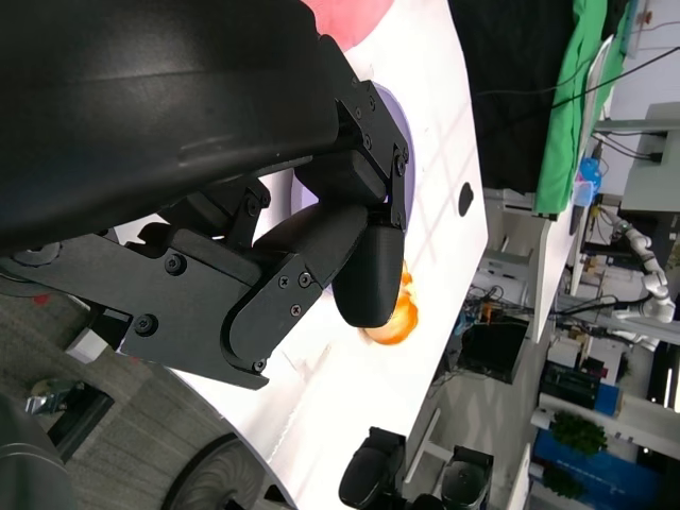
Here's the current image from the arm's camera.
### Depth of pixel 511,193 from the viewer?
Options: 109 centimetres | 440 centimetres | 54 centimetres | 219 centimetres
109 centimetres

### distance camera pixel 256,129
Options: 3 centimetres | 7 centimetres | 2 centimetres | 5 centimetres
7 centimetres

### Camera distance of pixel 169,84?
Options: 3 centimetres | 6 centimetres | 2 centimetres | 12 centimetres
6 centimetres

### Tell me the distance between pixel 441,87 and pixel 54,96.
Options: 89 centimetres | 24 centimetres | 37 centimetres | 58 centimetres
58 centimetres

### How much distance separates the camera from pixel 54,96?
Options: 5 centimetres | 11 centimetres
5 centimetres

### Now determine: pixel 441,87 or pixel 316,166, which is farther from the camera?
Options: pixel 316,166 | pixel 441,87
pixel 441,87

